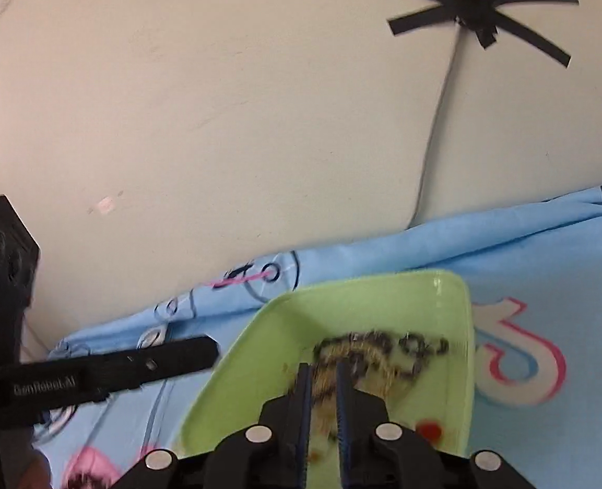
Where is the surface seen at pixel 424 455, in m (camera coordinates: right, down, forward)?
(0.030, 0.050, 0.061)

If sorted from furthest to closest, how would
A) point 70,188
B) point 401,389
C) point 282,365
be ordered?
1. point 70,188
2. point 282,365
3. point 401,389

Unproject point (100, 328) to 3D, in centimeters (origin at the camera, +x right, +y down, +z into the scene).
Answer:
(-38.2, 14.1, 50.5)

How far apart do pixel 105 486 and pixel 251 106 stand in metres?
0.420

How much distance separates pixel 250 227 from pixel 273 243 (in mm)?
33

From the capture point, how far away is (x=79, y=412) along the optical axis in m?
0.347

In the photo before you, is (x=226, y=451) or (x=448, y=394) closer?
(x=226, y=451)

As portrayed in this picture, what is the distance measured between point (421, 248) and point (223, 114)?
25.4 cm

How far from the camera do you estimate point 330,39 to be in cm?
27.1

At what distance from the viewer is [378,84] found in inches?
11.18

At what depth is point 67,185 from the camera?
403mm

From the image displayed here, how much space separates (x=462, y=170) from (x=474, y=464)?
12.08 inches

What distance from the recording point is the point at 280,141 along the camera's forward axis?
1.084 ft

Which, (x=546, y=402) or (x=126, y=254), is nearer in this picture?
(x=546, y=402)

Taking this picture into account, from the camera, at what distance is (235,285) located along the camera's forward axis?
0.378m

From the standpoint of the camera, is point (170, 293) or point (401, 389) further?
point (170, 293)

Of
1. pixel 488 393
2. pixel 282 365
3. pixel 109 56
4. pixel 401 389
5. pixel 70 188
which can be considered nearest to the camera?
pixel 488 393

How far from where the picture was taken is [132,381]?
118 millimetres

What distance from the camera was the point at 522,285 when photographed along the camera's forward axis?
230mm

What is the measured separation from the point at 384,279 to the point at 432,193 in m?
0.137

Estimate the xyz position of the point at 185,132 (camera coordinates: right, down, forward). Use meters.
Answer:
(-0.135, -0.134, 0.342)

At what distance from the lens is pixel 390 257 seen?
1.034 feet
